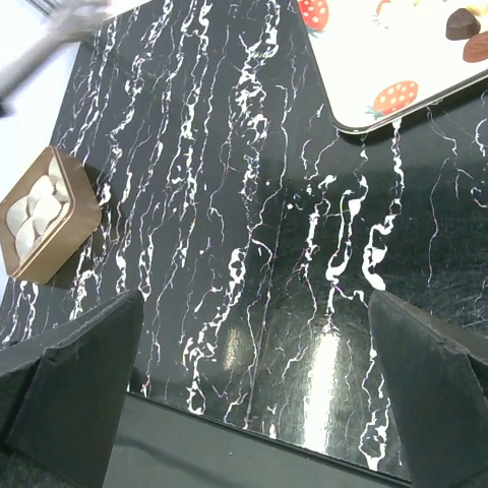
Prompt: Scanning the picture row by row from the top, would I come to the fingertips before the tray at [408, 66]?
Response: no

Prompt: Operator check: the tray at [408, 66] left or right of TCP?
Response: right

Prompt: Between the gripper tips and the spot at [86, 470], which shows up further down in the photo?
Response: the spot at [86, 470]

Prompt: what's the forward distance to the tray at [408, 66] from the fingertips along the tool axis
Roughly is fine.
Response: 36 centimetres

